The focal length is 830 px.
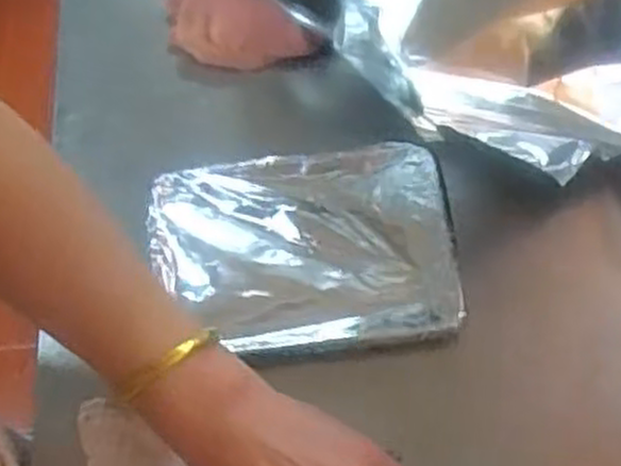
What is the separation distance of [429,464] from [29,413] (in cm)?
48.1

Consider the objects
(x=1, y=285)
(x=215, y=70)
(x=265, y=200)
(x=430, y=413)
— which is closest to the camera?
(x=1, y=285)

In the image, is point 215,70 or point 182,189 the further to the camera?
point 215,70

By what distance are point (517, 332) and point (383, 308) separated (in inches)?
4.03

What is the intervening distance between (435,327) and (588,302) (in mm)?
120

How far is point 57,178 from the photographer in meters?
0.410

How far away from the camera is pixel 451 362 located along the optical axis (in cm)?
62.9

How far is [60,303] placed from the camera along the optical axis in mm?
412

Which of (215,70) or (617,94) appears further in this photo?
(215,70)

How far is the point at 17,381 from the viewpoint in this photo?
90.1cm

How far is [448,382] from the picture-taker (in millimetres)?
623

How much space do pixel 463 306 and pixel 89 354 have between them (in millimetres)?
314

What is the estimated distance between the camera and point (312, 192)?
69.1cm

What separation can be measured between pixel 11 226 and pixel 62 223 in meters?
0.023

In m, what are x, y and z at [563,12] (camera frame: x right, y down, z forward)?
(0.198, -0.173, 0.651)

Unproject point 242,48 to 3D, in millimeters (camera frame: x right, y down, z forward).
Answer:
(-61, -167, 756)

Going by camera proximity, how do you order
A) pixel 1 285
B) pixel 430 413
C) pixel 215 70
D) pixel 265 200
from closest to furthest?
pixel 1 285 < pixel 430 413 < pixel 265 200 < pixel 215 70

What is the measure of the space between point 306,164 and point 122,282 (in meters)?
0.304

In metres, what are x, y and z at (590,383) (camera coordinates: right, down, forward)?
(0.210, 0.113, 0.624)

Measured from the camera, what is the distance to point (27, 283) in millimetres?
407

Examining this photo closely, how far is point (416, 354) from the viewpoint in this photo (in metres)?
0.636

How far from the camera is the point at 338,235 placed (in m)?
0.683

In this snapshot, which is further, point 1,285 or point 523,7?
point 523,7
